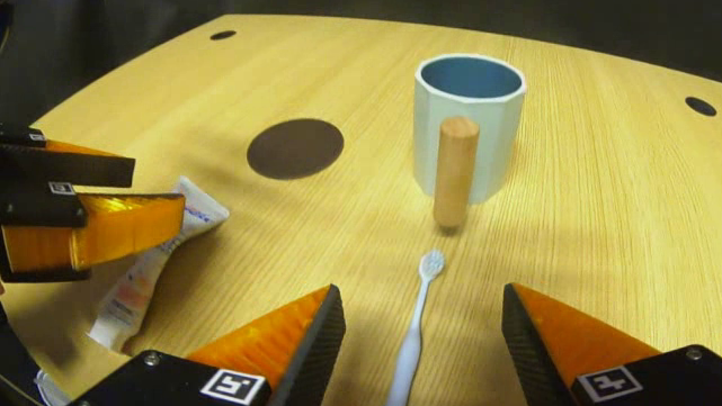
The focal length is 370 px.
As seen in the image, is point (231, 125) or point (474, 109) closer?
point (474, 109)

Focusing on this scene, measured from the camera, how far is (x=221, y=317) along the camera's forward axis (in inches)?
8.07

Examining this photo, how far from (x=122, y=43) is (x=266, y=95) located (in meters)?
0.512

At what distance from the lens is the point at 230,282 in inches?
8.78

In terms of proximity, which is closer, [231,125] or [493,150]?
[493,150]

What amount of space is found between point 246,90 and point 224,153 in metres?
0.126

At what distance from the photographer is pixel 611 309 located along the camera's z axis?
7.13 inches

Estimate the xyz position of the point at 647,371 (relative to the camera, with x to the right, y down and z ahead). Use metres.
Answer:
(0.068, 0.052, 0.062)

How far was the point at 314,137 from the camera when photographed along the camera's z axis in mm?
324

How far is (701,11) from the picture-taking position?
0.317 m

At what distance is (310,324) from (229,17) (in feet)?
2.436

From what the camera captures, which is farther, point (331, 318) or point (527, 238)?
point (527, 238)

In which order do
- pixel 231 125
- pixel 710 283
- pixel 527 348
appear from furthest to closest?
pixel 231 125, pixel 710 283, pixel 527 348

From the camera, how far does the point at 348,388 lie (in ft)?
0.564

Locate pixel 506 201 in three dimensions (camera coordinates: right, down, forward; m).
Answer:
(0.105, 0.000, 0.255)

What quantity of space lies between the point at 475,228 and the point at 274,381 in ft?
0.608

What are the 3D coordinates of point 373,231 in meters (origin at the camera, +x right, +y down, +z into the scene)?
(0.008, 0.021, 0.246)

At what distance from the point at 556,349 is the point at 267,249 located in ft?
0.631

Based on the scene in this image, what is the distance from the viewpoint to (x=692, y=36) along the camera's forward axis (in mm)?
363

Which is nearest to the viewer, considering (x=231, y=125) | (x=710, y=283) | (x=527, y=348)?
(x=527, y=348)

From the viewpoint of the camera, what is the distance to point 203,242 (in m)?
0.249

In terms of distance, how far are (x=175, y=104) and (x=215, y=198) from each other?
20.7 cm

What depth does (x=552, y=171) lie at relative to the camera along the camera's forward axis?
0.891 feet
